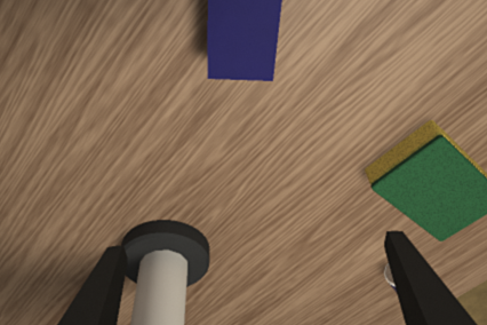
Q1. I need the approach-axis distance from the fingertips to the sponge at (434, 182). In centimeters, please. Tell me briefly.
A1. 20.0 cm in the pointing direction.

Q2. how far left or right do the fingers have to go to be in line with the sponge at (434, 182)
In centimeters, please. Tell me briefly.
A2. 16.3 cm to the right or so.

Q3. Fingertips to the block at (244, 8): how far in centimeters? Tell me briefly.
A3. approx 18.8 cm

Q4. Am I, at my fingertips, closer than 20 cm to pixel (241, 307)?
A4. nope

